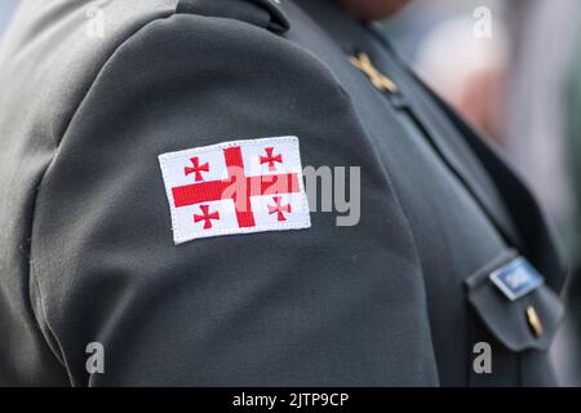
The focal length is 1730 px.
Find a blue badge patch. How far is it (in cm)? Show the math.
Position in the image: (517, 279)
Edge pixels: (492, 280), (544, 278)
Size in the image = sqrt((544 - 492)^2 + (280 - 278)^2) = 52 px
Real size: about 3.4 cm
Distance from the camera = focal length * real size / size in the image = 1730 * 3.4 / 52 = 113.1 cm
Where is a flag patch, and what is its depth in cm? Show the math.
Position in the image: (235, 189)
Edge pixels: (167, 194), (302, 182)
Size in the image = sqrt((302 - 167)^2 + (194 - 182)^2) = 136 px
Real size: about 7.3 cm
Distance from the camera = focal length * real size / size in the image = 1730 * 7.3 / 136 = 92.9 cm
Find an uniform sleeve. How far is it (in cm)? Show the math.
Position in the image: (217, 275)
Edge pixels: (89, 93), (372, 383)
Size in the image = sqrt((372 - 89)^2 + (383 - 93)^2) = 405 px
Real size: about 21.9 cm
Distance from the camera = focal length * real size / size in the image = 1730 * 21.9 / 405 = 93.5 cm
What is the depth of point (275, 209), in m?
0.933
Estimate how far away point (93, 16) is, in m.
1.014
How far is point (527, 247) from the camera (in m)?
1.249
